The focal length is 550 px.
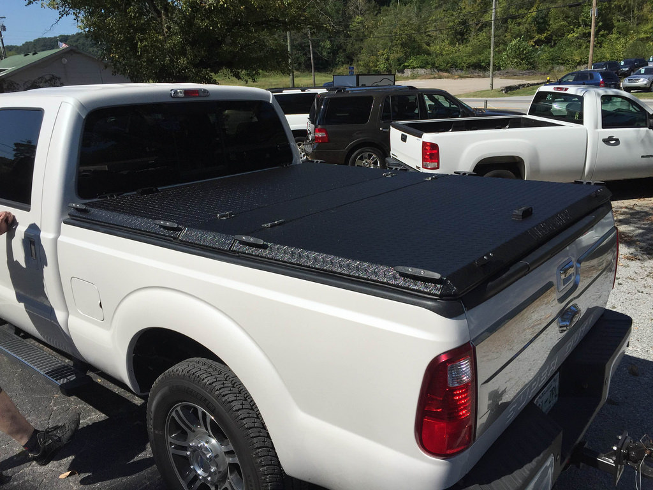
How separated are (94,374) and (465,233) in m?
3.17

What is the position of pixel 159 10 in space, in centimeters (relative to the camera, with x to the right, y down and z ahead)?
(-524, -737, 1744)

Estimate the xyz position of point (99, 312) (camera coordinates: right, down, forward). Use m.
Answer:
(-1.14, 0.34, 2.79)

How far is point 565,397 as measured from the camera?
2.53 meters

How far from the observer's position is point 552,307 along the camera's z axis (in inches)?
85.4

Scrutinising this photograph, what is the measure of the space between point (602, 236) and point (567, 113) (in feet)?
22.8

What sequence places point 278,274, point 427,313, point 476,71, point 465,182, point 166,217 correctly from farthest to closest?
point 476,71
point 465,182
point 166,217
point 278,274
point 427,313

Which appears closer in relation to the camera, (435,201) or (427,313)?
(427,313)

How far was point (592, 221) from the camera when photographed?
2.58 metres

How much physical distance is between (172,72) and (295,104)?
5.09 m

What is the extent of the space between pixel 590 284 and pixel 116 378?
2.42 metres

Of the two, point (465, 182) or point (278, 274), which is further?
point (465, 182)

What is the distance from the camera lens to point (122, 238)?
2570 millimetres

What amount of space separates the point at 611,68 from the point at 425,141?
3909cm

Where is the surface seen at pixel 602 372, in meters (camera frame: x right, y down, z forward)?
(1.23, 0.57, 2.48)

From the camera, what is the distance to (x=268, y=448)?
7.06 feet

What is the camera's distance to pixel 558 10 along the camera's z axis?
71.3 metres

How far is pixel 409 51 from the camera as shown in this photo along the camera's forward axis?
77125 mm

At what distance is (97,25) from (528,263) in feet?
60.0

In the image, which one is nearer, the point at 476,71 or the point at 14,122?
the point at 14,122

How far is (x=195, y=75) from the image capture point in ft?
58.4

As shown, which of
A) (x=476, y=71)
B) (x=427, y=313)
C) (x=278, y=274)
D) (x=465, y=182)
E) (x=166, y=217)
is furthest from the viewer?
(x=476, y=71)

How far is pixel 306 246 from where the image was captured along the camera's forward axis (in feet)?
6.78
